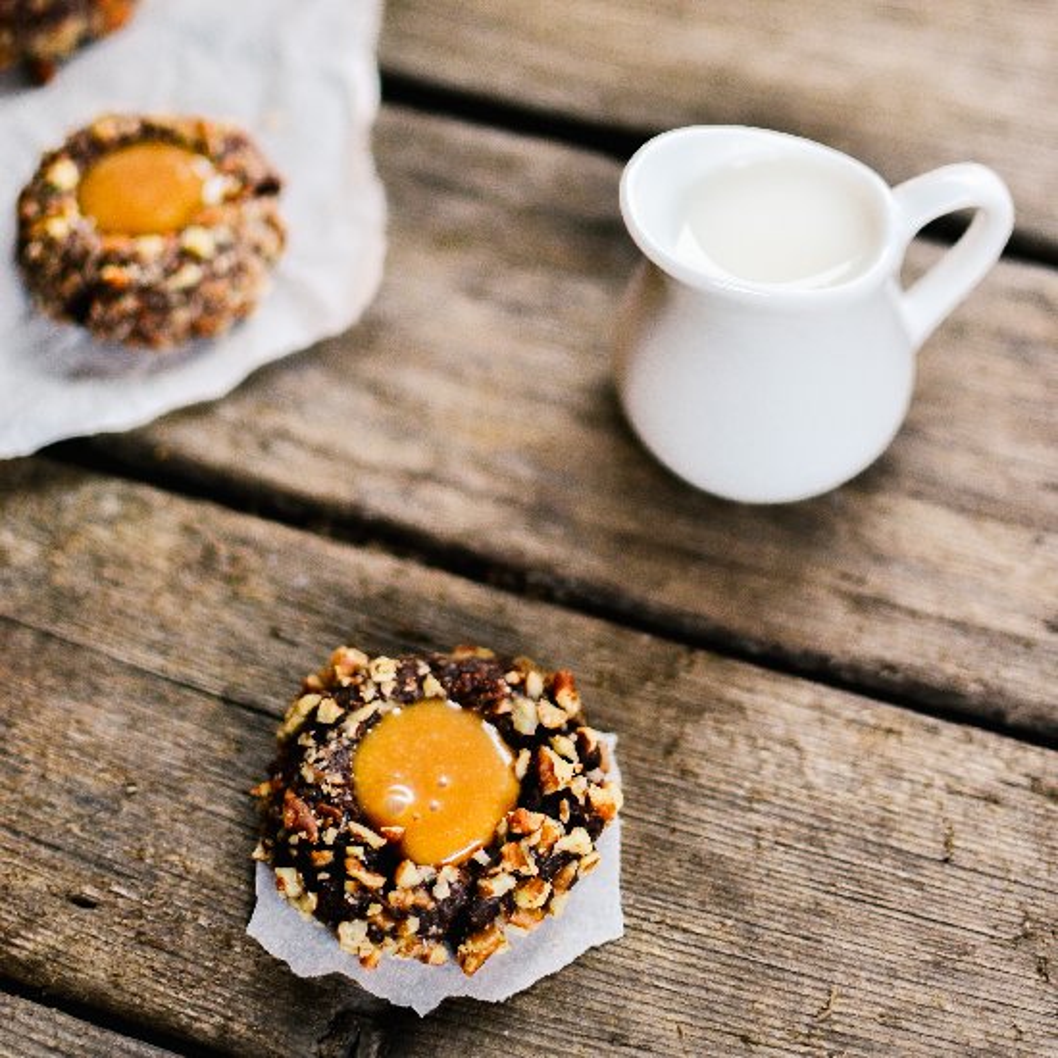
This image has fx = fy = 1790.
> I want to know how far the white paper liner at (451, 982) is from the white ceramic pitcher at (783, 337). Give it in inches.
Approximately 4.7 inches.
> What width must the gripper clear to close on the white ceramic pitcher, in inches?
2.9 inches or so.
> In this image, is the chocolate pecan caramel cookie at (435, 801) narrower than 0.9 inches?
no
> the white paper liner at (451, 982), width
Give it in inches.
I'd estimate 2.3 inches.
> Looking at the picture, what's the actual width of the caramel filling at (435, 780), in inches?
That'd be about 1.0 inches.
> What's the z-distance of the white paper liner at (451, 982) from the camera, in inches?
Estimated at 11.3 inches.
